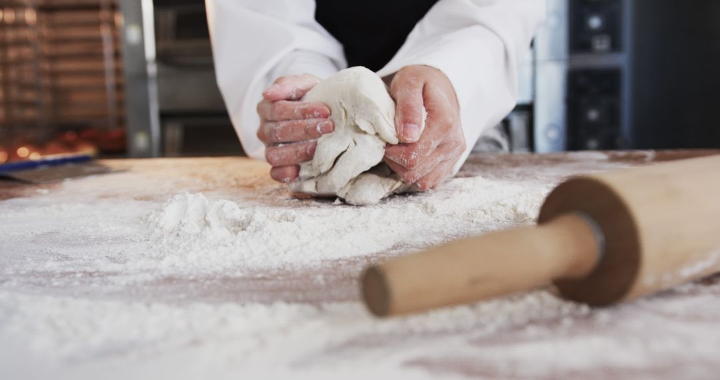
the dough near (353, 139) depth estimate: 886 millimetres.
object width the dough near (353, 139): 113 millimetres.
